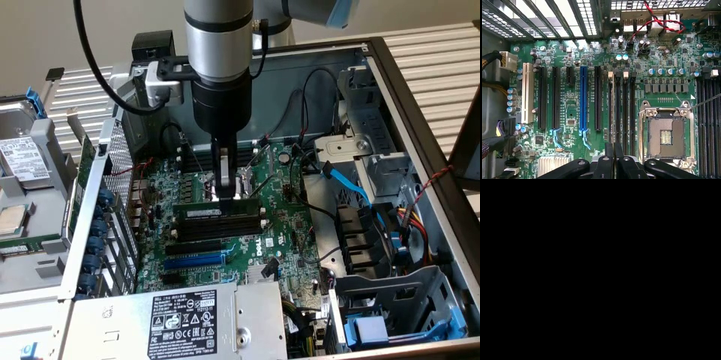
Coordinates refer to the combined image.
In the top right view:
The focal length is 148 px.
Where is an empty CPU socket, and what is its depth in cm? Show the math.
Position in the image: (665, 137)
Edge pixels: (665, 158), (666, 116)
Span in pixels = sqrt((666 - 665)^2 + (158 - 116)^2) = 42 px
Actual span: about 5.8 cm
Distance = focal length * actual span / span in pixels = 148 * 5.8 / 42 = 20.4 cm
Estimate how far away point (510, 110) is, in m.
0.211
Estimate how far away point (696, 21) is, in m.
0.202
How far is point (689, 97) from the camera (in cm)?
20.6
